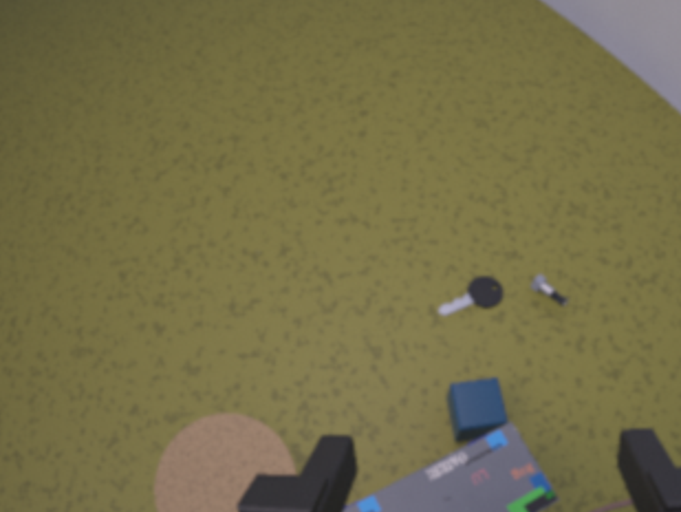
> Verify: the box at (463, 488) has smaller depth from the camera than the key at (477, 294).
yep
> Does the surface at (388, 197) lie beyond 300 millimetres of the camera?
yep
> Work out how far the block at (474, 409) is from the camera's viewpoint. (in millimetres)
309 millimetres
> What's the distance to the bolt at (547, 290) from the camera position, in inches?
14.9 inches
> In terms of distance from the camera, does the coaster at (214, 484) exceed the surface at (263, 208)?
nope
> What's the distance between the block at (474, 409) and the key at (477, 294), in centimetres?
10.6 centimetres
